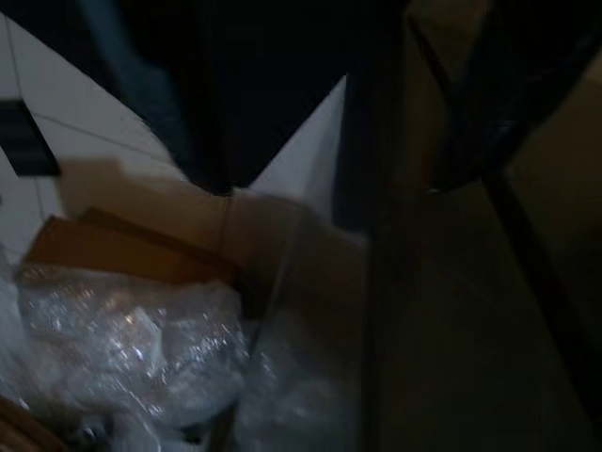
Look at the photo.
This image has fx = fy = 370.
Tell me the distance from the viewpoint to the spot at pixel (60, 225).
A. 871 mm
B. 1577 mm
A. 871 mm
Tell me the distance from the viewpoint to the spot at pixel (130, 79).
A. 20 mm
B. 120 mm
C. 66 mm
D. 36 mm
C. 66 mm
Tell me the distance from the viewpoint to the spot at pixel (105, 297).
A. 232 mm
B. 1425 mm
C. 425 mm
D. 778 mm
D. 778 mm
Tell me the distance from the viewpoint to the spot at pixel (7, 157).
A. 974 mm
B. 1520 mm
A. 974 mm
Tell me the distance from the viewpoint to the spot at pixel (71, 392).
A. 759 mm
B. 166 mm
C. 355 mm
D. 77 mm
A. 759 mm
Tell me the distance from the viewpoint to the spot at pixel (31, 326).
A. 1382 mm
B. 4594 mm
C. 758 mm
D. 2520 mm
C. 758 mm
